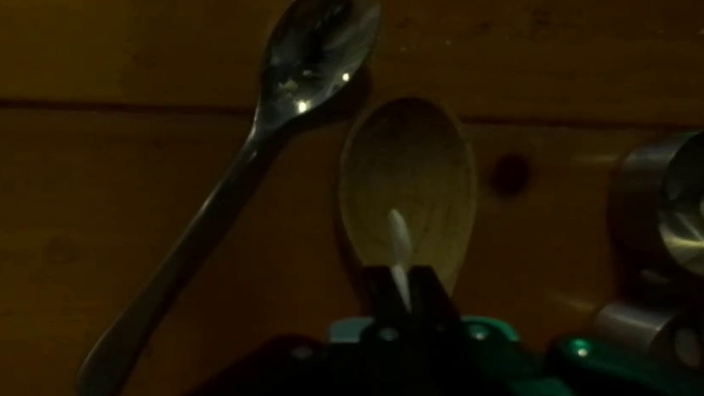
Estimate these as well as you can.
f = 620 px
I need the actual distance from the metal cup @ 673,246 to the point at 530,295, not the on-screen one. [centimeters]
5.8
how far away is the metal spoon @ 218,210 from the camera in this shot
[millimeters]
216
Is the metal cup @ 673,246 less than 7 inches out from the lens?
no
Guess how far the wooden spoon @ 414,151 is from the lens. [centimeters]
23.3
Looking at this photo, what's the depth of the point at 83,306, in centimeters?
20.3
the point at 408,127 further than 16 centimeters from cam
yes
